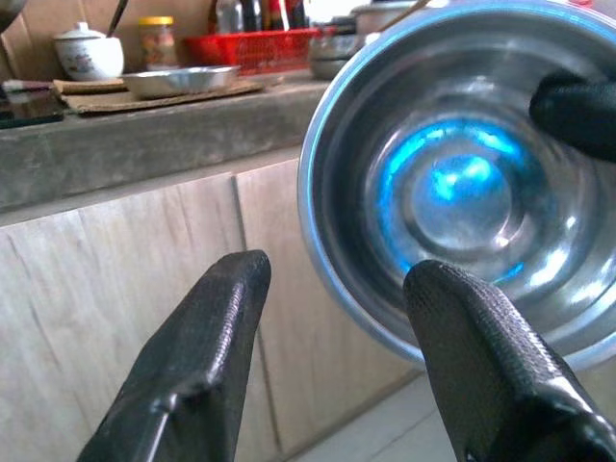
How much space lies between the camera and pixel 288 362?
0.736 metres

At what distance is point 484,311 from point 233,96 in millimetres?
524

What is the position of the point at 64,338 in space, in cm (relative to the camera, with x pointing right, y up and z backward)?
(-31.6, -13.9, -50.0)

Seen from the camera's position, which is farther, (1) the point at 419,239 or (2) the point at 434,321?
(1) the point at 419,239

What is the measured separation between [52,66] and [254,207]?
2.013 ft

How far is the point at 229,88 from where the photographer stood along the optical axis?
1.747ft

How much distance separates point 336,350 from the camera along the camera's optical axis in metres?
0.801

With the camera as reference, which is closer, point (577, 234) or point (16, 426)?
point (577, 234)

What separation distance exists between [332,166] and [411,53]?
0.163ft

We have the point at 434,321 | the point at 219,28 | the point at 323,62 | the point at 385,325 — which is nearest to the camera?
the point at 434,321

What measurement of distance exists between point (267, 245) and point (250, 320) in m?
0.535

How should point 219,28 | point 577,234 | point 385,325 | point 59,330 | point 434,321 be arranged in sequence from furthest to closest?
1. point 219,28
2. point 59,330
3. point 577,234
4. point 385,325
5. point 434,321

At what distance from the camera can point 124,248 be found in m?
0.497

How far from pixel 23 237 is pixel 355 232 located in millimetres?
433

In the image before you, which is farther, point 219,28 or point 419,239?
point 219,28

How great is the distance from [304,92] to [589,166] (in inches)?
18.01

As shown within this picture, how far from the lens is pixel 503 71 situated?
5.86 inches

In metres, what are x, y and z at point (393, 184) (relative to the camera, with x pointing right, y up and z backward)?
(0.035, 0.020, -0.169)

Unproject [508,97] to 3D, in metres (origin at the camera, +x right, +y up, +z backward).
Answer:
(0.078, 0.052, -0.155)

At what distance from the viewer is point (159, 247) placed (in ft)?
1.707

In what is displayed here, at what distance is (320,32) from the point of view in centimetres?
88.9

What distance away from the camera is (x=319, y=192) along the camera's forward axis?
0.147 metres

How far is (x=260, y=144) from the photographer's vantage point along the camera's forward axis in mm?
544
